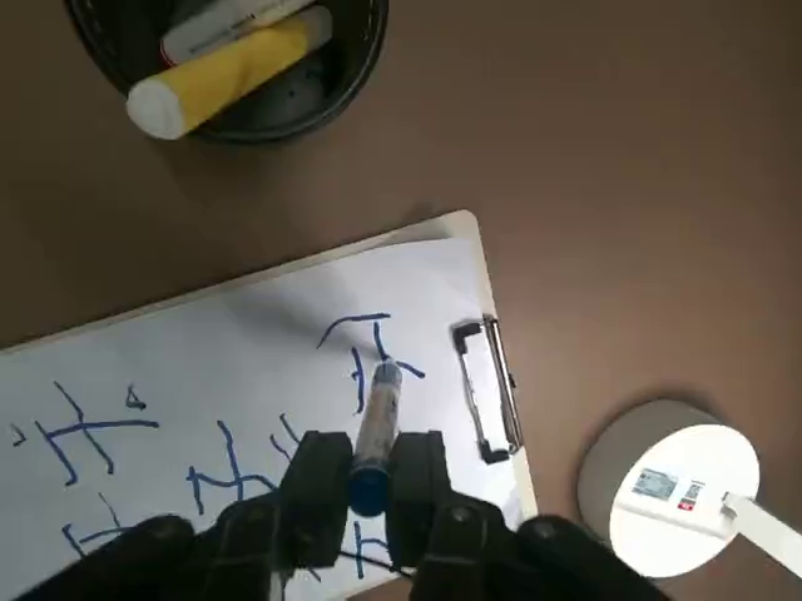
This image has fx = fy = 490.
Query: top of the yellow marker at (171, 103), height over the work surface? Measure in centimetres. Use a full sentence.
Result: Measured up from the work surface, the highest point of the yellow marker at (171, 103) is at 11.5cm.
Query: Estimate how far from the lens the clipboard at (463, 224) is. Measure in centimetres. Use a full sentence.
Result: The range from the camera to the clipboard at (463, 224) is 27.0cm.
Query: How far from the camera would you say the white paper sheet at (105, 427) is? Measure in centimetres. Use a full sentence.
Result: From the viewpoint of this photo, the white paper sheet at (105, 427) is 25.1cm away.
